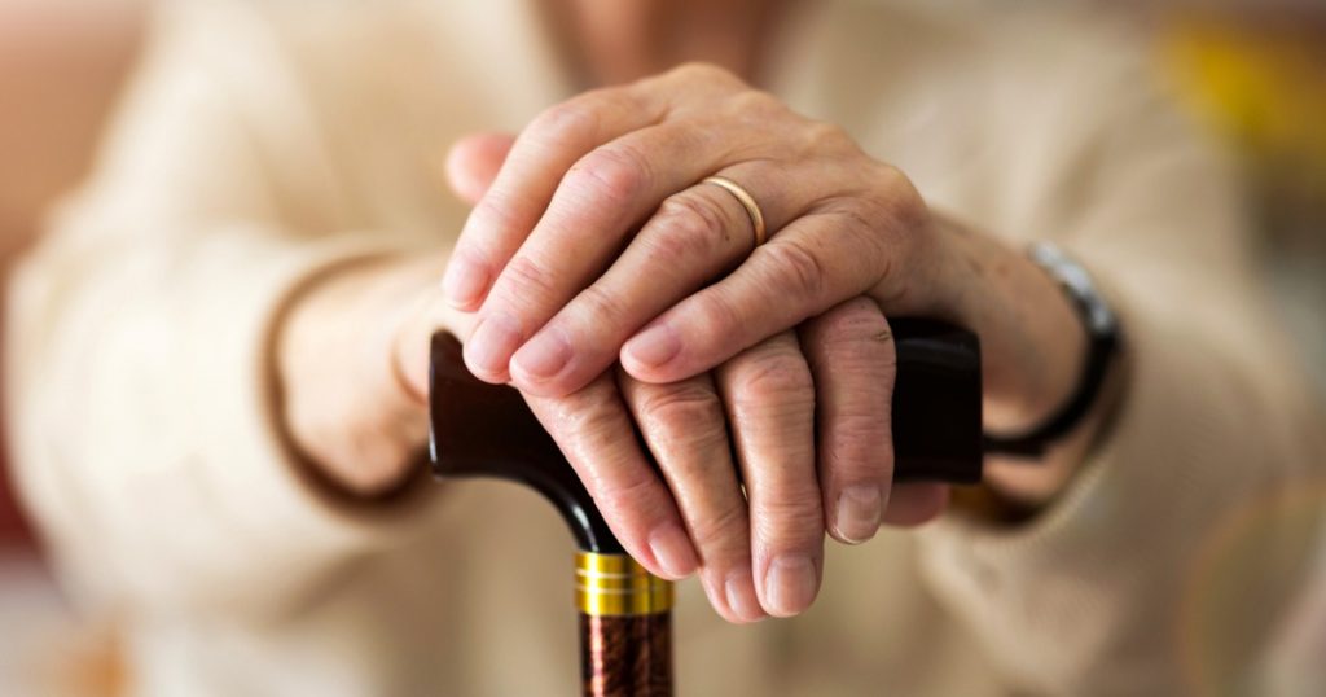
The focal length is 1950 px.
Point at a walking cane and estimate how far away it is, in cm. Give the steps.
Location: (600, 553)
Edge pixels: (437, 474), (978, 419)
Span in pixels = sqrt((978 - 437)^2 + (474 - 419)^2) = 544 px
Physical span ≈ 13.0 cm
Depth = focal length * physical span / span in pixels = 1950 * 13.0 / 544 = 46.6 cm
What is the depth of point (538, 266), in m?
0.461
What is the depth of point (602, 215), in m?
0.470
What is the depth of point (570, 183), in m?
0.472
